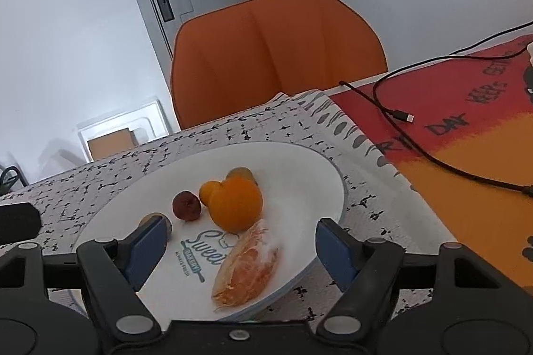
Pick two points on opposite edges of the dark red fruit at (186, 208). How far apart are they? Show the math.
Real size ≈ 2.6 cm
Edge pixels: (186, 190), (186, 221)
Apparent size = 221 − 190 = 31 px
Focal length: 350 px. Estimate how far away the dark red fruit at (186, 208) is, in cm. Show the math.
Distance from the camera = focal length × real size / apparent size = 350 × 2.6 / 31 = 29.4 cm
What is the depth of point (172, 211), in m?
0.30
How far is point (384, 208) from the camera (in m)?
0.23
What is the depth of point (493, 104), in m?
0.32
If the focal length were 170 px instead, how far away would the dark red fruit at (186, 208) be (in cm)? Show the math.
Distance from the camera = focal length × real size / apparent size = 170 × 2.6 / 31 = 14.3 cm
